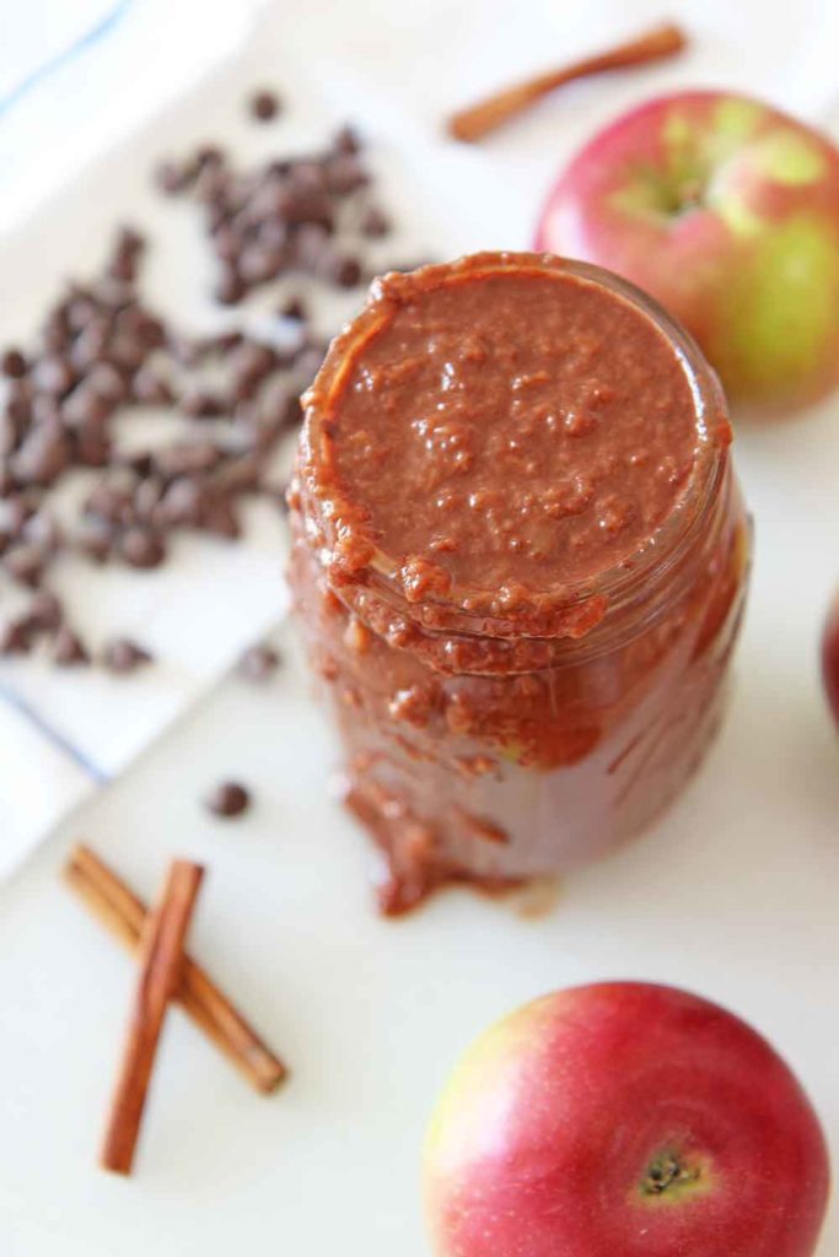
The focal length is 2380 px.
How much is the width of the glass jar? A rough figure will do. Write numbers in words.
nine centimetres

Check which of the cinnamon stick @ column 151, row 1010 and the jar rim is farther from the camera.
the cinnamon stick

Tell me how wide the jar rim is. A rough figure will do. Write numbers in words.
seven centimetres

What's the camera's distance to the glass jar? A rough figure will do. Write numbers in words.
forty-three centimetres

